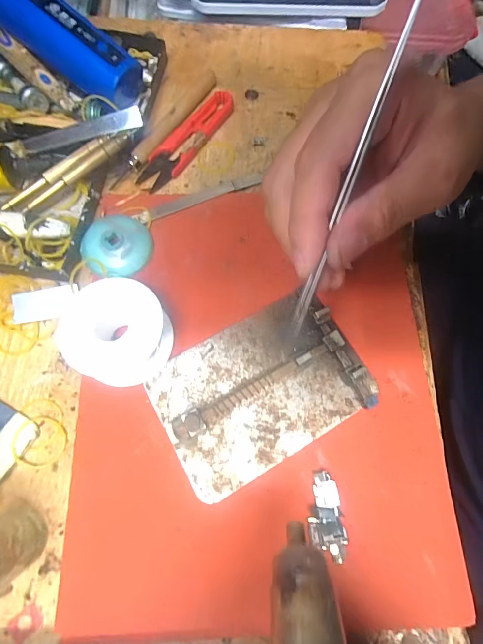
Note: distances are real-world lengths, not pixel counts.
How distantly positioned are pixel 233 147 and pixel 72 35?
0.407 ft

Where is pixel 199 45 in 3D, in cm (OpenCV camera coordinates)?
(-3.6, -23.7, 29.1)

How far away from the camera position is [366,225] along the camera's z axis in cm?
14.2

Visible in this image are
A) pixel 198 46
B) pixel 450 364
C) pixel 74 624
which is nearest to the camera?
pixel 74 624

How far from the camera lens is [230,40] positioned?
0.29m

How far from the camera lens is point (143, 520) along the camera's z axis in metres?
0.18

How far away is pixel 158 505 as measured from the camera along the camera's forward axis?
18.1 centimetres

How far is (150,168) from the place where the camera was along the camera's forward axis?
9.86 inches

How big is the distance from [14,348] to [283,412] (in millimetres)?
166

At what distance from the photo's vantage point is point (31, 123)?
0.24 metres

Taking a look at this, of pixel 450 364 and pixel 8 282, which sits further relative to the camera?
pixel 450 364

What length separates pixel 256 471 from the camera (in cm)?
18.4

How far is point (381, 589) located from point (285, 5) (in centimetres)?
43.5

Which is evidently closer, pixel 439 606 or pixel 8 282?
pixel 439 606

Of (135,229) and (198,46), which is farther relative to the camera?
(198,46)

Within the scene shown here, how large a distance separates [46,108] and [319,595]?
320 millimetres

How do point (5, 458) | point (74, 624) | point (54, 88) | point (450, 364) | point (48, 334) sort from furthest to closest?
point (450, 364), point (54, 88), point (48, 334), point (5, 458), point (74, 624)

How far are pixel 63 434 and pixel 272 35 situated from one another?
35.5 cm

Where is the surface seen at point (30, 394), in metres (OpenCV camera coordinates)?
(-0.124, 0.043, 0.200)

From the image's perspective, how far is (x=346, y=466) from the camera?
0.616 feet

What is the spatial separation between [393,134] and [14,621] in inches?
11.33

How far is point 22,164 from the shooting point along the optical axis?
22.2 cm

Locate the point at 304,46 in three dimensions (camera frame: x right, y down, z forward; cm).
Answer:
(5.4, -23.8, 29.5)
